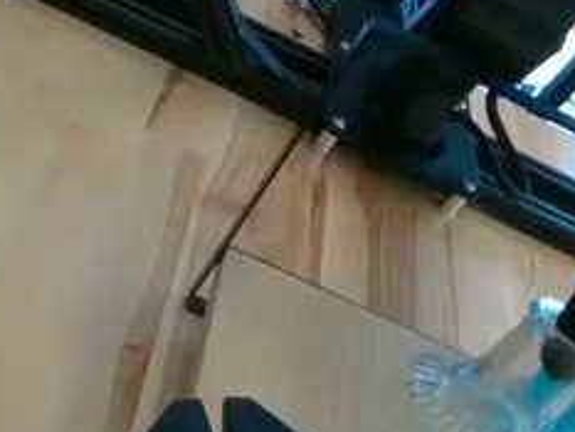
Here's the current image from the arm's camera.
<question>Which is the more distant of point (519,151) and point (97,188)?</question>
<answer>Point (519,151) sits farther back.</answer>
<question>What's the depth of point (272,294) in this frame (centimetres)?</question>
<answer>About 40.1 centimetres.</answer>
<question>i need the depth for point (514,134)
(in centimetres)</question>
<answer>72.6 centimetres from the camera.</answer>
<question>Could you estimate how far point (359,396) is from the camera (centimetres)?</question>
<answer>Depth: 38.4 centimetres.</answer>
<question>If I'm looking through this camera, how far away is point (287,183) (centimetres)?</question>
<answer>I'd estimate 55.1 centimetres.</answer>
